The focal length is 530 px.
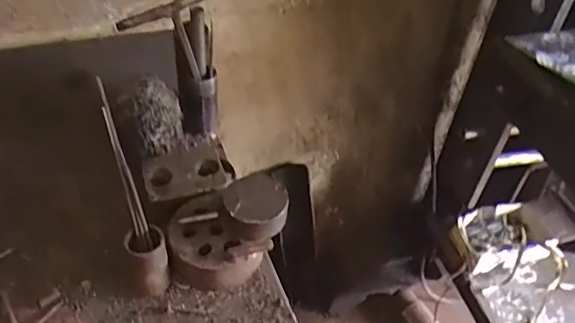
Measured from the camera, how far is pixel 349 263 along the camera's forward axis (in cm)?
140.1

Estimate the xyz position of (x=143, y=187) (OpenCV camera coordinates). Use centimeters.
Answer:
(-16.3, 2.9, 59.9)

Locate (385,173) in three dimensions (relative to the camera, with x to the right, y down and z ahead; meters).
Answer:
(0.273, 0.033, 1.463)

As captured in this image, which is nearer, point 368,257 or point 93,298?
point 93,298

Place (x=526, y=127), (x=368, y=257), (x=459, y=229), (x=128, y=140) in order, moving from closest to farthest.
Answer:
(x=128, y=140) → (x=526, y=127) → (x=459, y=229) → (x=368, y=257)

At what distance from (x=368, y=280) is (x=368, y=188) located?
9.85 inches

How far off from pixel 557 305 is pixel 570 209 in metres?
0.273

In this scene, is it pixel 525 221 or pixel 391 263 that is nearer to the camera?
pixel 525 221

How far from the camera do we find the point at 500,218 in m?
1.240

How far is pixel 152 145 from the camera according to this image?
25.85 inches

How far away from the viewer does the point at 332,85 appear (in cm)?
124.8

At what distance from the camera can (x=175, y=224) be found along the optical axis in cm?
59.4

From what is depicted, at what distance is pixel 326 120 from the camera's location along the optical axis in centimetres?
122.4

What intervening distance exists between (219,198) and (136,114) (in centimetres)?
15.0

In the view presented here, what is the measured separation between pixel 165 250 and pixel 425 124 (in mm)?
986

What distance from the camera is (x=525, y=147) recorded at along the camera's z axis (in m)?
1.050

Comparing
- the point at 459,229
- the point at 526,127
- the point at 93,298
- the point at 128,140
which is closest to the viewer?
the point at 93,298

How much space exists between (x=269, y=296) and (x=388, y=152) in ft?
2.962

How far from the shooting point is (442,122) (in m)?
1.371

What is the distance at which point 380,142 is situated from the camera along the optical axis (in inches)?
54.54

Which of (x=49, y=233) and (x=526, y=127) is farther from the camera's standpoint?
(x=526, y=127)

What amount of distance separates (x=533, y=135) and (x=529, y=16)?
0.250 meters

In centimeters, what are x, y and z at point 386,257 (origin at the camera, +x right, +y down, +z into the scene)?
(26.4, 25.4, 140.2)
